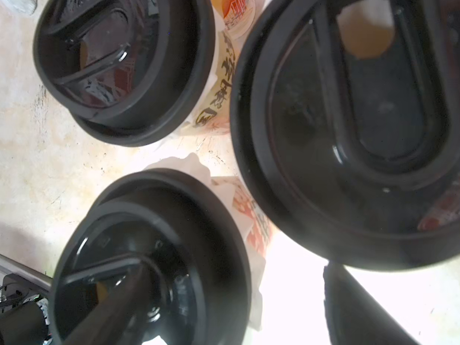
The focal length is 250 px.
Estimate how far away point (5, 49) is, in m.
0.45
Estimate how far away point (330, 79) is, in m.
0.07
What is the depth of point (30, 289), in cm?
38.2
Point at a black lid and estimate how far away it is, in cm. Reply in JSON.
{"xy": [158, 222], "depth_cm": 9.0}
